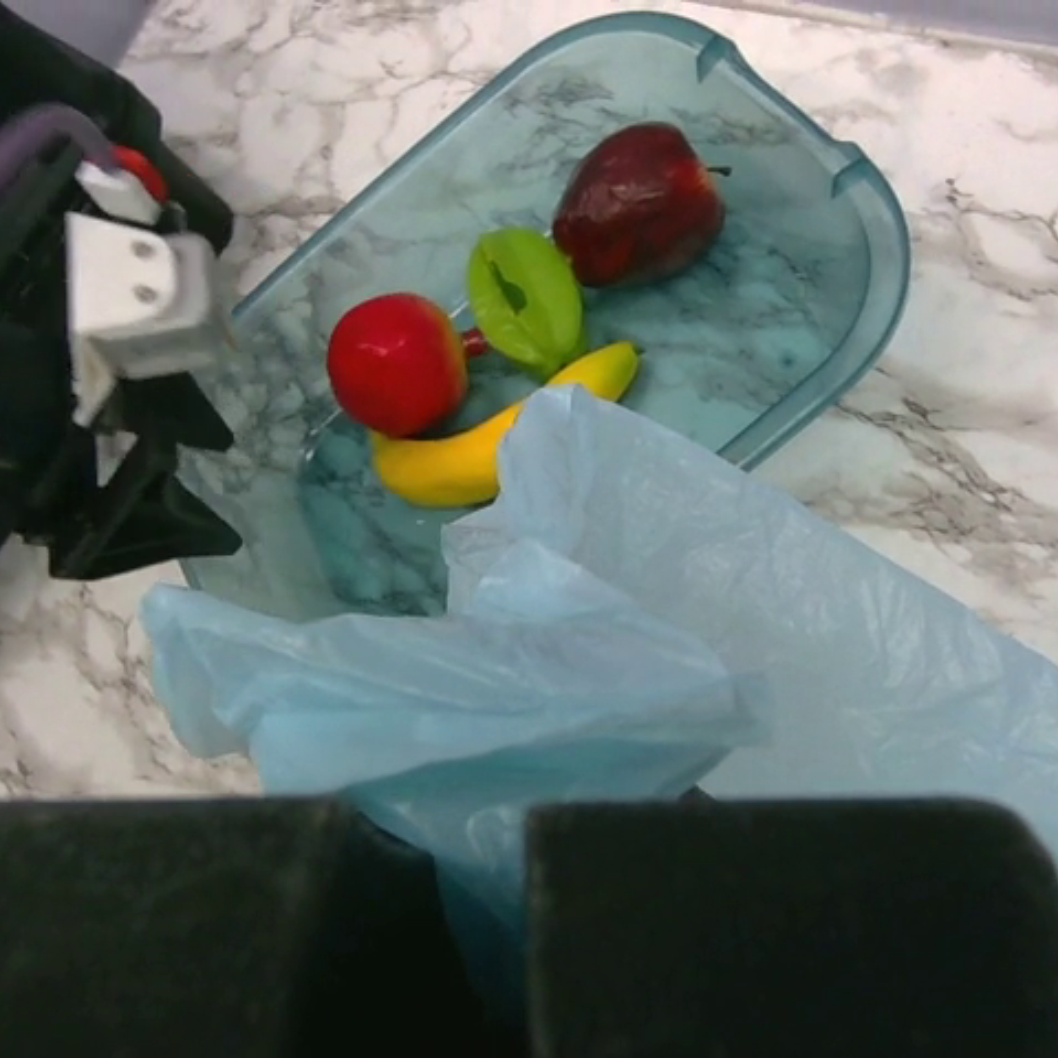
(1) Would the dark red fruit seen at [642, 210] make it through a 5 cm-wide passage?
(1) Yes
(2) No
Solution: (2) No
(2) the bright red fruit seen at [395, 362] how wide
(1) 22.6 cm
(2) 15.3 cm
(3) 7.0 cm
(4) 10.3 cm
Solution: (3) 7.0 cm
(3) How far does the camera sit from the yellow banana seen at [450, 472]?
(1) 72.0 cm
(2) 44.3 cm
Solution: (2) 44.3 cm
